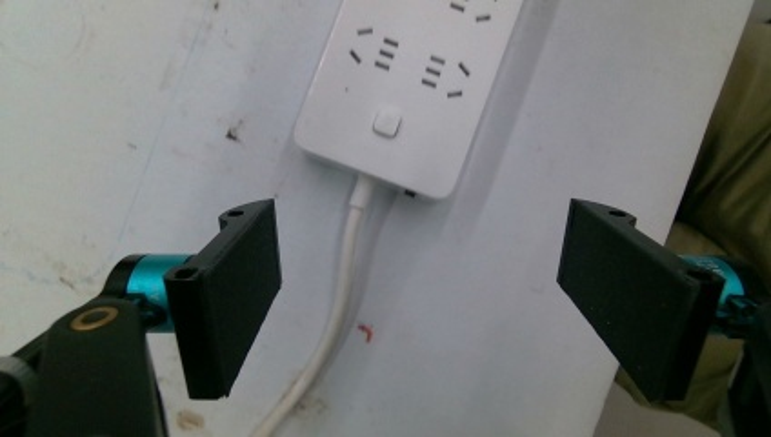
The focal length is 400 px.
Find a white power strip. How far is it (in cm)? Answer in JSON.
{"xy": [413, 53], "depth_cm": 20.0}
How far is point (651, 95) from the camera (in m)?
0.230
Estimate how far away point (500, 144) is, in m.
0.228
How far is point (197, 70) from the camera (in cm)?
22.6
